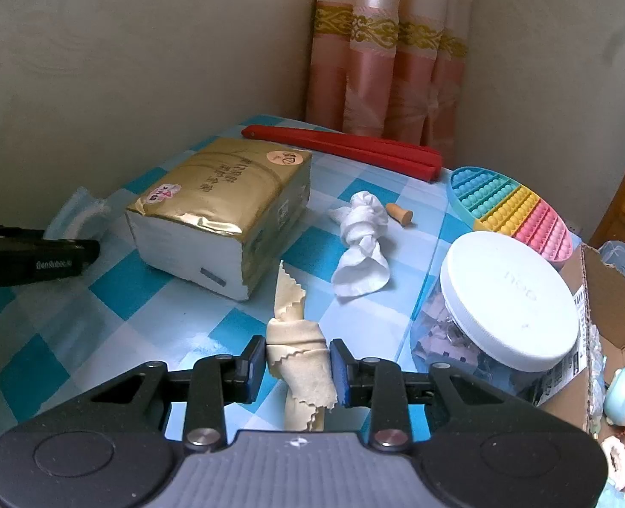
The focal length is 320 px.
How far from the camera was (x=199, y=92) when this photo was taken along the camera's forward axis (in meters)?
0.360

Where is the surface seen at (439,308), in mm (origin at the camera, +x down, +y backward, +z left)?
(31, -173, -74)

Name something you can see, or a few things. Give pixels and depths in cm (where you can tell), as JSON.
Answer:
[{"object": "rainbow pop toy", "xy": [514, 209], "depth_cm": 34.1}, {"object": "cardboard box", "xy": [608, 303]}, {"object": "white-lidded jar", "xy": [510, 303], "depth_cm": 14.2}, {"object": "gold tissue pack", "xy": [224, 209], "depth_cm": 18.8}, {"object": "red folded fan", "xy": [344, 149], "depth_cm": 39.2}, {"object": "knotted white cloth", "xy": [363, 243], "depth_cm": 23.4}]

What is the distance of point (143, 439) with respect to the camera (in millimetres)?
52

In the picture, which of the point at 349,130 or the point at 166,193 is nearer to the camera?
the point at 166,193

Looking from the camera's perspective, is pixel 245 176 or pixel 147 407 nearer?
pixel 147 407

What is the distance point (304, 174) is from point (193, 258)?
0.379 feet

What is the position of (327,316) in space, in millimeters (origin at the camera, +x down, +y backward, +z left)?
(42, -211, -10)

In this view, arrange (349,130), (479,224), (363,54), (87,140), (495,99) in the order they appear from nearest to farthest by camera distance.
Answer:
1. (87,140)
2. (479,224)
3. (363,54)
4. (349,130)
5. (495,99)

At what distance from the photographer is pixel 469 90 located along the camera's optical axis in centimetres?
83.4

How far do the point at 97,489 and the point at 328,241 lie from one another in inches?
9.63

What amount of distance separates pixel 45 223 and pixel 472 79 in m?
1.096

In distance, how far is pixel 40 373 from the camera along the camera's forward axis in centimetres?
14.1

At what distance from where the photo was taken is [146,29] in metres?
0.239

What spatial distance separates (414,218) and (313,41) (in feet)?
1.415

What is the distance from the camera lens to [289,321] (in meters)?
0.144

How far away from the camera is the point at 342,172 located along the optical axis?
14.37 inches

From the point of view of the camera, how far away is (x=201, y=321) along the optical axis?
19.6cm
